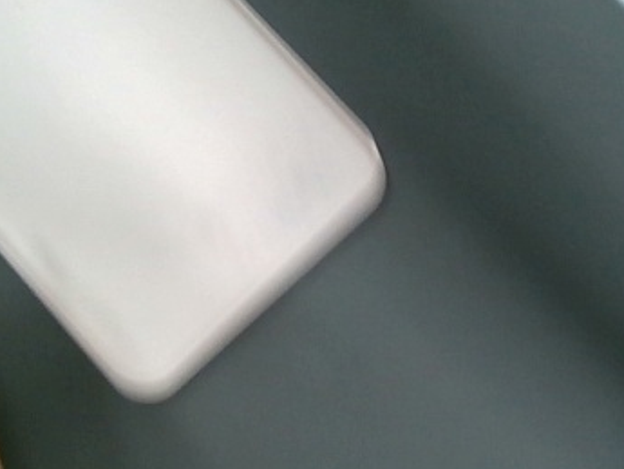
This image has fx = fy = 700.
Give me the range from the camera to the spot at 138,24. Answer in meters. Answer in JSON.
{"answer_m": 0.554}
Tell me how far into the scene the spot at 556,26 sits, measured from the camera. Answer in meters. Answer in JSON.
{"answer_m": 0.521}
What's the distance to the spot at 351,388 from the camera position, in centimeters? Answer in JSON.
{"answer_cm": 52.7}
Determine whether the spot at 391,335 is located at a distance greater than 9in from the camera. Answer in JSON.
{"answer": true}
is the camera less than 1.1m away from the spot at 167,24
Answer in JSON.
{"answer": true}
